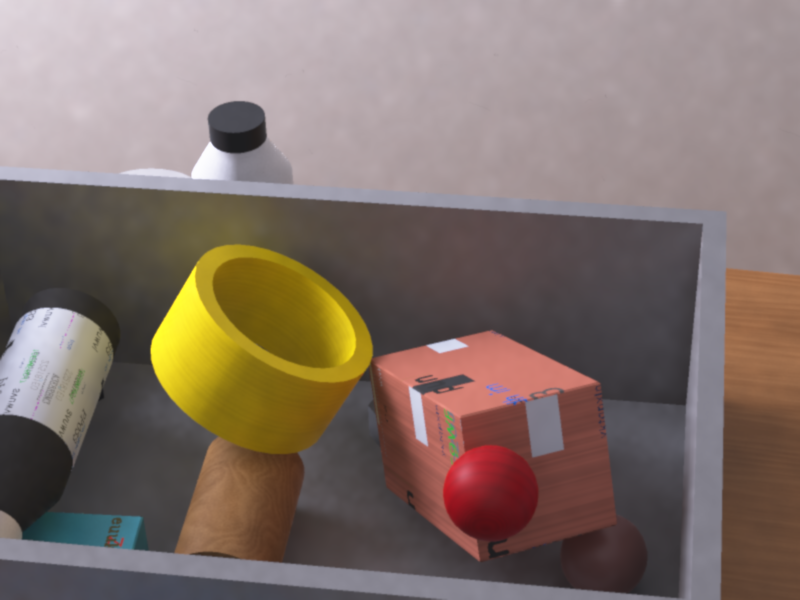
What's the distance from my viewpoint to the box at (494, 409)?
Answer:
~78.8 cm
How far away does the roll of tape at (246, 374) sit from the point where this was shot?
Answer:
~83.9 cm
Estimate the roll of tape at (246, 374)'s real width, not how big it looks in the image.
Answer:
~9.2 cm
